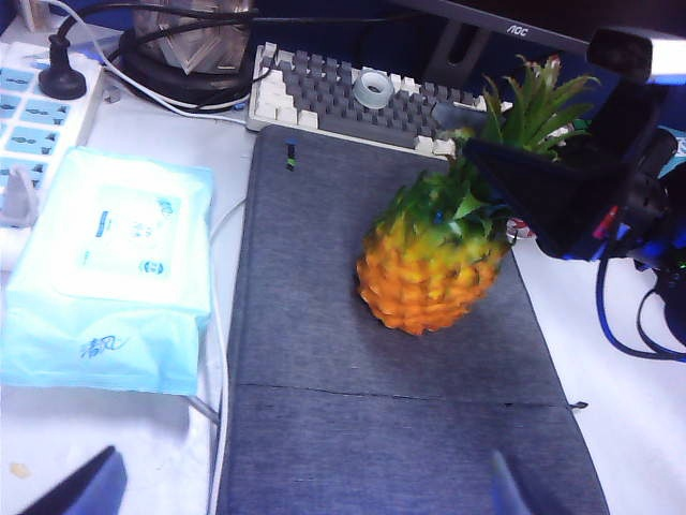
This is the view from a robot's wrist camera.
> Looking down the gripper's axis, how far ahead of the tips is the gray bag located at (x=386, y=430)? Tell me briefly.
Still 17.1 cm.
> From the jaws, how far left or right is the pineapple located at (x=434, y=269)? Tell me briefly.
Should be 6.6 cm right.
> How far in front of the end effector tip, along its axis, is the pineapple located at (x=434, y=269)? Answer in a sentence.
It's 23.4 cm.
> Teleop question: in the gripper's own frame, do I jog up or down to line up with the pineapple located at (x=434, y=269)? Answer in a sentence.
Go down.
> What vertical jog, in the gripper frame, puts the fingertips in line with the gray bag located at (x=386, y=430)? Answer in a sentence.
It's 18.6 cm down in the gripper's frame.
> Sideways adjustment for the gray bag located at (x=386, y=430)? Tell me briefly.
3.1 cm right.
